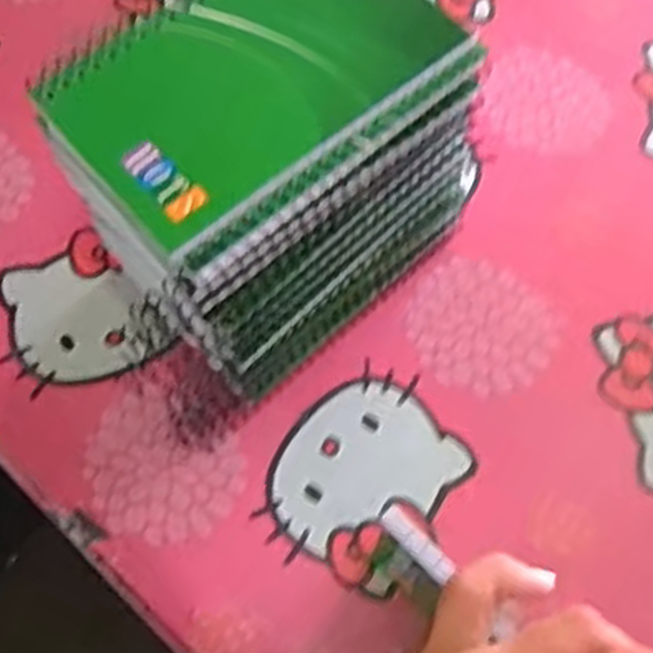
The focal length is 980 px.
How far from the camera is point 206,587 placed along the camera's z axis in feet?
1.305

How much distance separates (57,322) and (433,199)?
6.92 inches

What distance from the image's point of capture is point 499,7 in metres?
0.514

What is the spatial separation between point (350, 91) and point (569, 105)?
0.660 feet

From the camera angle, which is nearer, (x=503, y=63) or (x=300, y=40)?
(x=300, y=40)

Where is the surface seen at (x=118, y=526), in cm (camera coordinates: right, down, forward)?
(-8.4, 8.0, 40.6)

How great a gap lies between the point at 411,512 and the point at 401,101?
174 mm

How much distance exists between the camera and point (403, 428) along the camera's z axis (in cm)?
42.5

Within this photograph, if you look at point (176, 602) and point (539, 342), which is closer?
point (176, 602)

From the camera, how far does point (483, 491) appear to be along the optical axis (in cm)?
41.4

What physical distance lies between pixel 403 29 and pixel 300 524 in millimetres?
202

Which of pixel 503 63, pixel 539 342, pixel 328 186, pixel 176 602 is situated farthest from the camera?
pixel 503 63

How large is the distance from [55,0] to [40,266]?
0.164 metres

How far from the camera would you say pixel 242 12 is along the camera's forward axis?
0.332m

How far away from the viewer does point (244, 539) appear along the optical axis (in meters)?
0.405

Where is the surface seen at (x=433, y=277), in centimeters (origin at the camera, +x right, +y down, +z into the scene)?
(5.0, -2.3, 45.1)

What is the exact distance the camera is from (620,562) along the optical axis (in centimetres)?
40.4

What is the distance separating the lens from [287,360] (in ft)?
1.399

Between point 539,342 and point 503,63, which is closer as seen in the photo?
point 539,342

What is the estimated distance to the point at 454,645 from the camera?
0.308 meters

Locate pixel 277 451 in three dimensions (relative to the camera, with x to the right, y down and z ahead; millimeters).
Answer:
(-21, 52, 420)

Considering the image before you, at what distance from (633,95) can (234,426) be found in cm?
26.6

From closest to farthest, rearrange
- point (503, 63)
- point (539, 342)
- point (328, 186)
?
point (328, 186), point (539, 342), point (503, 63)
